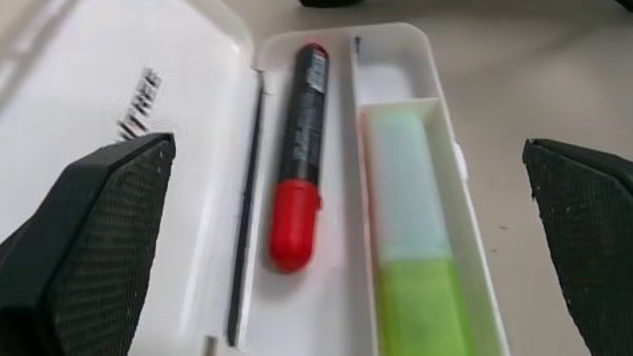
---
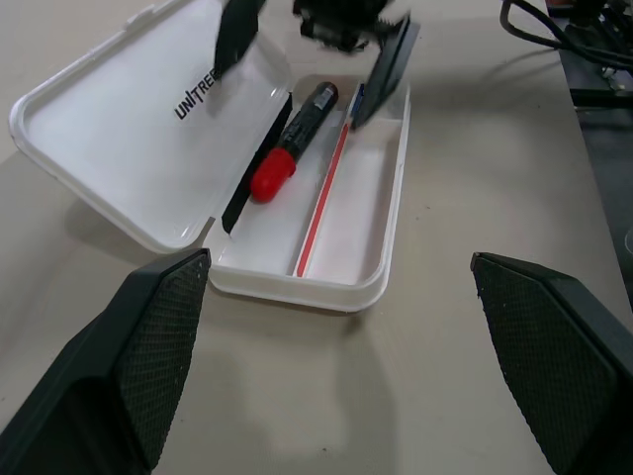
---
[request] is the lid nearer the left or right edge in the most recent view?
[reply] left
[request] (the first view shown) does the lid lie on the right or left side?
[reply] left
